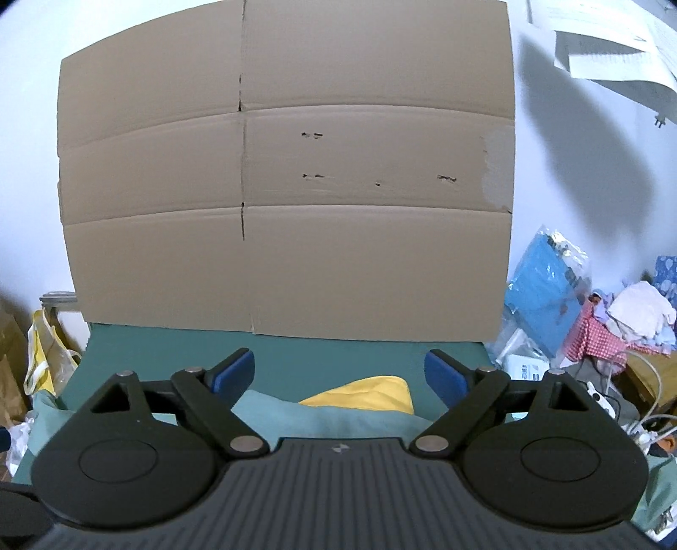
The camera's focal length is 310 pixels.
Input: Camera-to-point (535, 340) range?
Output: 0.592 metres
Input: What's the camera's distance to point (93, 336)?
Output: 0.569 metres
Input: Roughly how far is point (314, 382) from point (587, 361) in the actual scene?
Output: 0.618 metres
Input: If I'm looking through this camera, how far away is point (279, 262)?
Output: 0.551 metres
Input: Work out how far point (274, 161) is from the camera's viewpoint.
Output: 0.495 metres
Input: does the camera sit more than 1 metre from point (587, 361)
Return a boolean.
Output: false
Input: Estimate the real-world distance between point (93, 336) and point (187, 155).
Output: 0.461 metres
